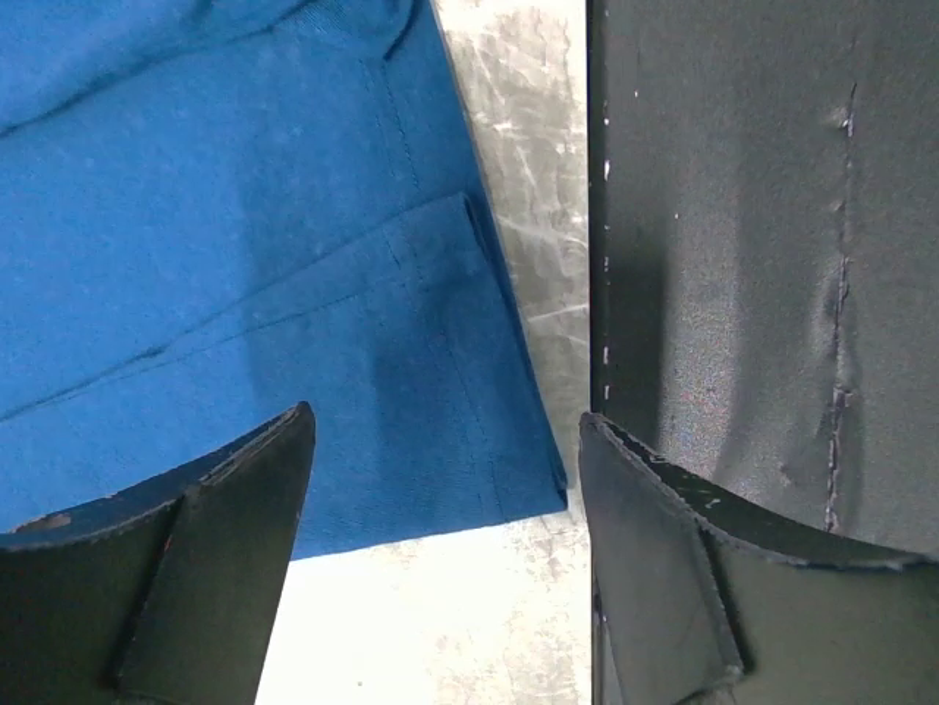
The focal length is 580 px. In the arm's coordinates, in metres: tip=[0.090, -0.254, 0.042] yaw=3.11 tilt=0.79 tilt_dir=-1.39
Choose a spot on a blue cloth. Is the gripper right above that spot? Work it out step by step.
Blue cloth: at (245, 223)
Where the gripper would land: (470, 402)
Gap right in the picture ≈ -0.076 m
Gap up in the picture ≈ 0.056 m
Picture right, in the arm's axes = (cos(yaw), sin(yaw)) = (cos(3.11), sin(3.11)) = (-1.000, 0.032)
Picture up, in the arm's axes = (-sin(yaw), cos(yaw)) = (-0.032, -1.000)
Move = gap right × picture right + gap up × picture up = -0.076 × (-1.000, 0.032) + 0.056 × (-0.032, -1.000) = (0.074, -0.058) m
Target = tip + move = (0.090, -0.254) + (0.074, -0.058) = (0.164, -0.312) m
Distance to move = √(0.074² + (-0.058)²) = 0.094 m
Lined up (within 0.02 m)? 0.094 ≥ 0.02, so no
